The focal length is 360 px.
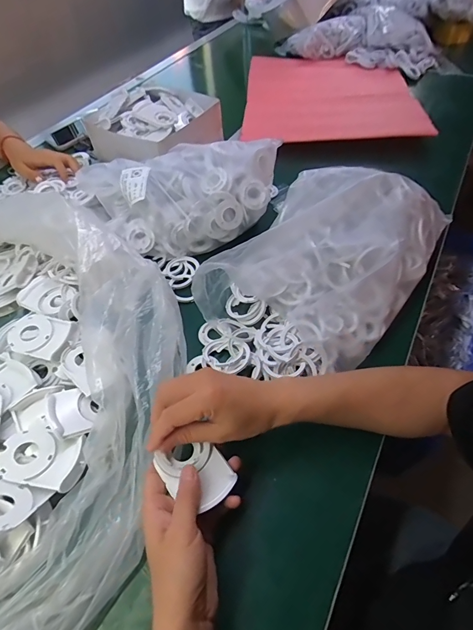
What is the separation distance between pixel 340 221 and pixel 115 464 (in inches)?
16.80

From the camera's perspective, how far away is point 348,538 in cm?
34.2

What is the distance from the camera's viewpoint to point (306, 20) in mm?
992

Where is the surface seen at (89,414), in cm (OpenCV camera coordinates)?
(-16.7, 11.3, 41.0)

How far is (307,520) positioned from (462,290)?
73.4 centimetres

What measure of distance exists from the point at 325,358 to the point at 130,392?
23.0 cm

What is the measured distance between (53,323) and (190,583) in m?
0.352

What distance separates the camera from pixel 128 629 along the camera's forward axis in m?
0.312

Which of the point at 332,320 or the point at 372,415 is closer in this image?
the point at 372,415

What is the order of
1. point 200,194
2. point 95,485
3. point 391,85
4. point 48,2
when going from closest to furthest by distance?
point 95,485 < point 200,194 < point 391,85 < point 48,2

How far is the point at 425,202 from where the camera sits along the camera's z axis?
51.1 cm

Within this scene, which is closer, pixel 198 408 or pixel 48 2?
pixel 198 408

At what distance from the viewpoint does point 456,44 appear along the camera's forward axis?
1017 millimetres

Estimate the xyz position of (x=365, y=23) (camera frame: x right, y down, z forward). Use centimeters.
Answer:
(34.9, -78.9, 97.5)

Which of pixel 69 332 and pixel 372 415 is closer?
pixel 372 415

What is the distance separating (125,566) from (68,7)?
244.8 centimetres

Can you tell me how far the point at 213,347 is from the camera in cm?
47.3

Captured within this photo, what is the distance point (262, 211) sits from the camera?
58.1cm

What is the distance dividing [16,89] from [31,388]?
7.624 ft

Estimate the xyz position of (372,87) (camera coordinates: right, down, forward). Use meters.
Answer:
(0.341, -0.574, 0.906)

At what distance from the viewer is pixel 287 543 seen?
0.346 metres

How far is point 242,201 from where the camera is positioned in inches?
21.76

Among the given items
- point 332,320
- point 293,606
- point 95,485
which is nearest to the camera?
point 293,606
